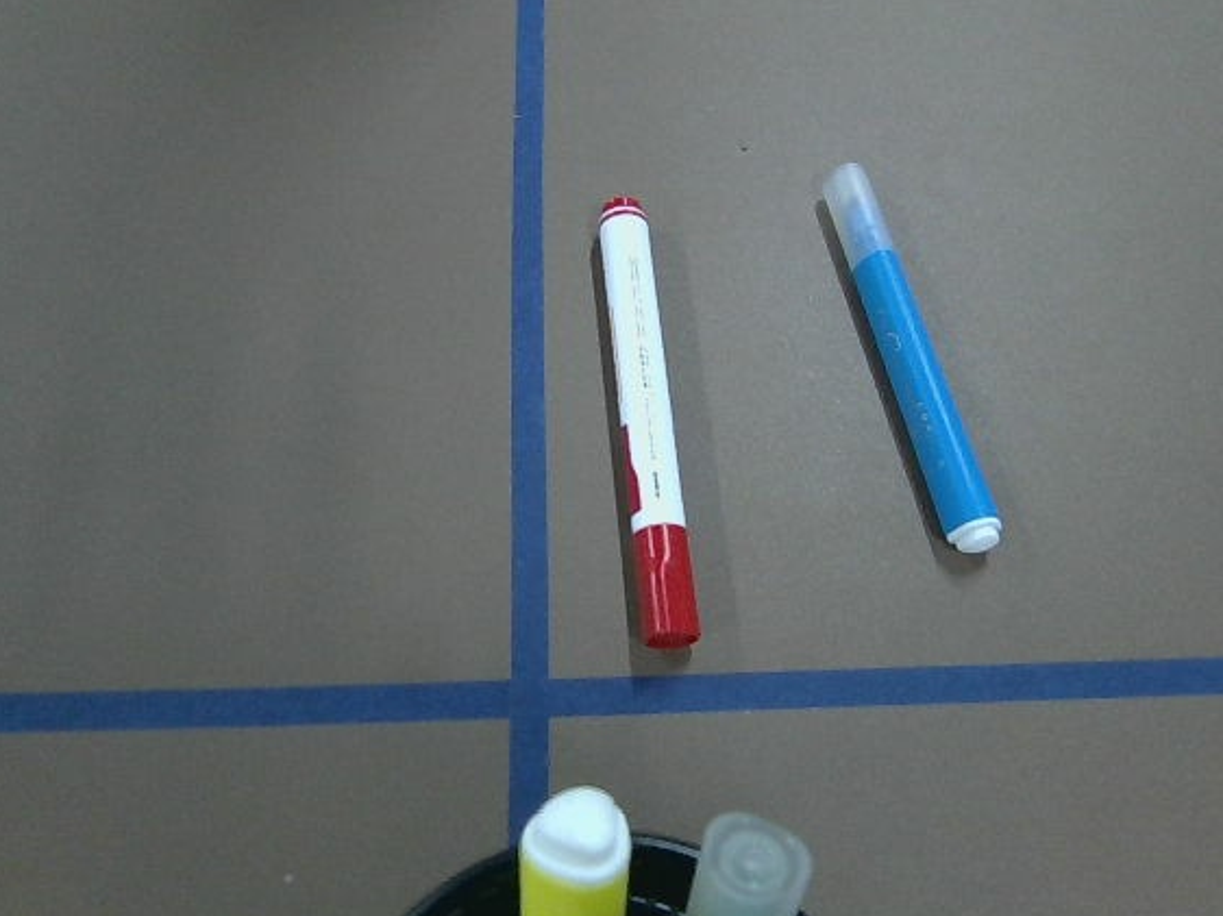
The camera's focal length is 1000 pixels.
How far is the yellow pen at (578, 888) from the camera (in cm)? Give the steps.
Physical span ≈ 1.9 cm
Opposite edges: (519, 888), (627, 888)
Apparent span = 627 − 519 = 108 px
Depth = focal length × physical span ÷ apparent span = 1000 × 1.9 ÷ 108 = 17.6 cm
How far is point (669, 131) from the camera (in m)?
0.344
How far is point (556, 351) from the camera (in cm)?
30.6
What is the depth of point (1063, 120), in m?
0.351
